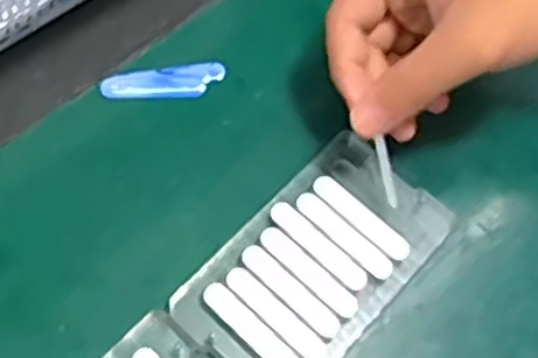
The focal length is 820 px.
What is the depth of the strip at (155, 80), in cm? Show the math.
Opposite edges: (99, 90), (226, 74)
Actual size ≈ 6.4 cm
Size in the image = √((226 − 99)² + (90 − 74)²) = 128 px
Depth = focal length × actual size ÷ size in the image = 820 × 6.4 ÷ 128 = 41.0 cm
